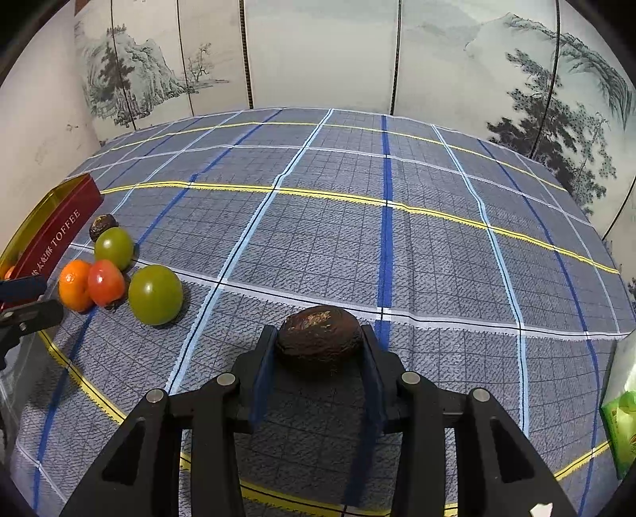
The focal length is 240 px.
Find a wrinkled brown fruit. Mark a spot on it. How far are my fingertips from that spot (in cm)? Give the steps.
Where the fingertips would meet: pixel (317, 337), depth ≈ 12.9 cm
Wrinkled brown fruit: pixel (318, 338), depth ≈ 10.1 cm
Forward = object depth − fingertip depth = 10.1 − 12.9 = -2.8 cm
Right of the fingertips ≈ 0.0 cm
Down from the fingertips ≈ -0.7 cm
Straight-line distance = √(forward² + right² + down²) = √((-2.8)² + 0.0² + (-0.7)²) = 2.9 cm
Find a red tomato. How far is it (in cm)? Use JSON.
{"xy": [107, 284], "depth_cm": 12.5}
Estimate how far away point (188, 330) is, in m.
0.131
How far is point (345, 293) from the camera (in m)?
0.147
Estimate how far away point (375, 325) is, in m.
0.132
